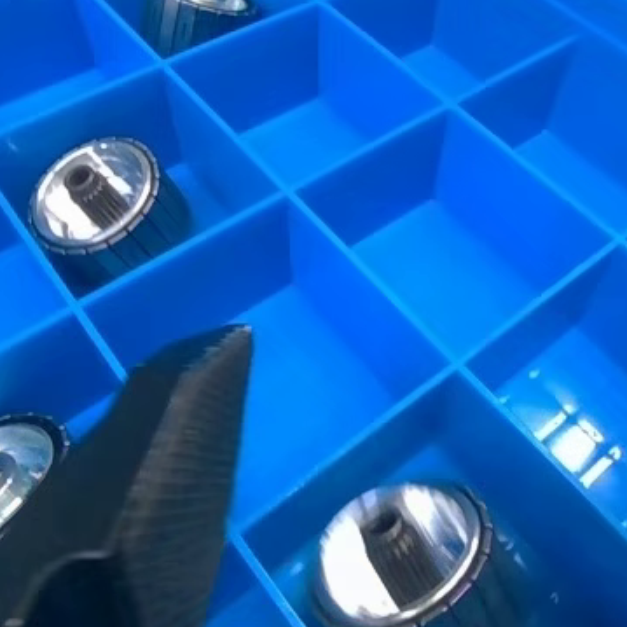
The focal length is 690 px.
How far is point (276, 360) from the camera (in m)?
0.163
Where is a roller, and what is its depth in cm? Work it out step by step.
Pixel: (400, 558)
Endpoints: (310, 592), (524, 592)
Size in pixels = 524 - 310 = 214 px
Actual size: about 4.0 cm
Distance = focal length * actual size / size in pixels = 690 * 4.0 / 214 = 12.9 cm
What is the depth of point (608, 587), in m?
0.125
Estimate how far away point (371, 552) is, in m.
0.124
